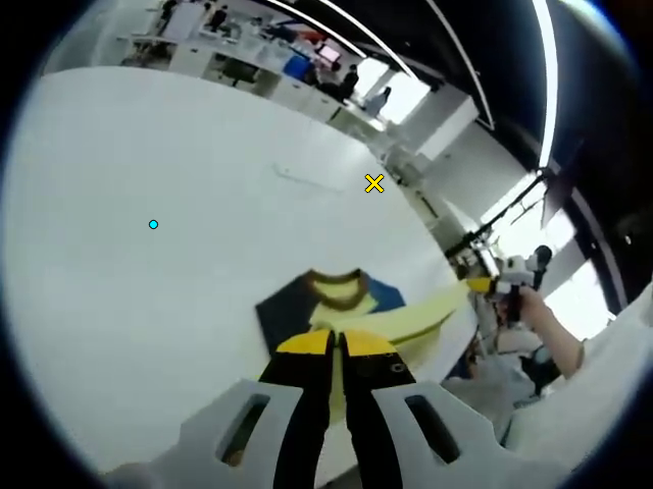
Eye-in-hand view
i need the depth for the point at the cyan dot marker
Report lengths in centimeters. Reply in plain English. The point at the cyan dot marker sits about 22 cm away.
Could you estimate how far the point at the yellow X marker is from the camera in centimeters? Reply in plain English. Close to 87 cm.
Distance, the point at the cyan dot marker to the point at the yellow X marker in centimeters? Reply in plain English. Around 81 cm, point to point.
